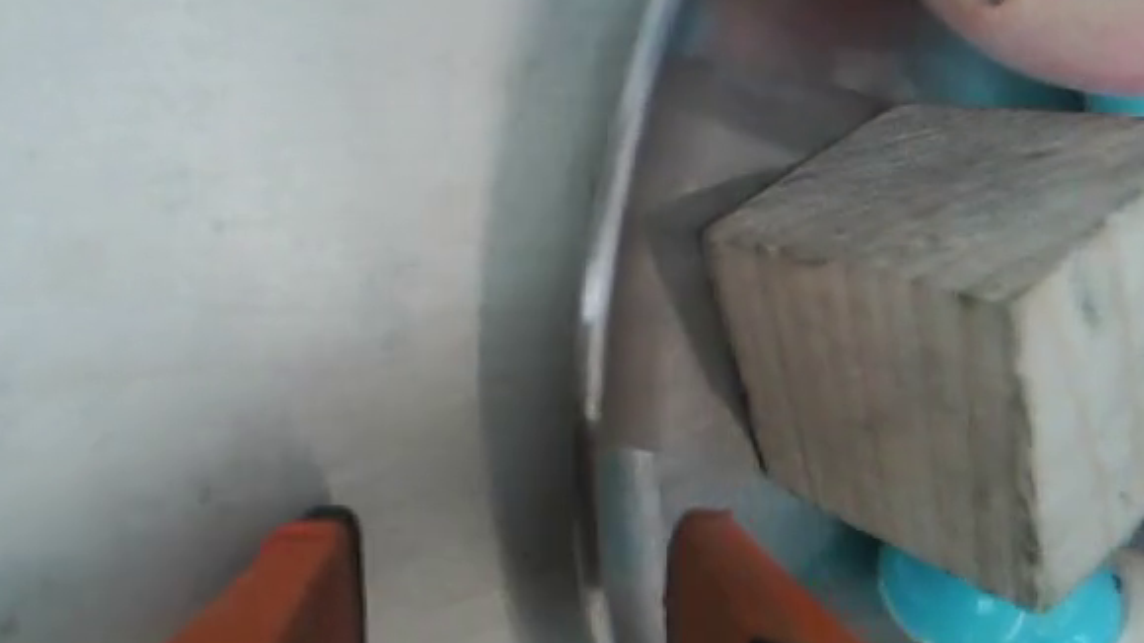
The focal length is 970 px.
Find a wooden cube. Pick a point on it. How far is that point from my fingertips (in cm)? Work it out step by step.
Where the fingertips would meet: pixel (522, 579), depth ~ 12.0 cm
Wooden cube: pixel (931, 294), depth ~ 11.4 cm
Forward = object depth - fingertip depth = 11.4 - 12.0 = -0.6 cm
Right of the fingertips ~ 4.8 cm
Down from the fingertips ~ -3.5 cm
Total distance = sqrt(forward**2 + right**2 + down**2) = sqrt((-0.6)**2 + 4.8**2 + (-3.5)**2) = 6.0 cm
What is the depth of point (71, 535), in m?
0.106
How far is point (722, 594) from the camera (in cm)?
9.6
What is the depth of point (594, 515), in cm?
12.8
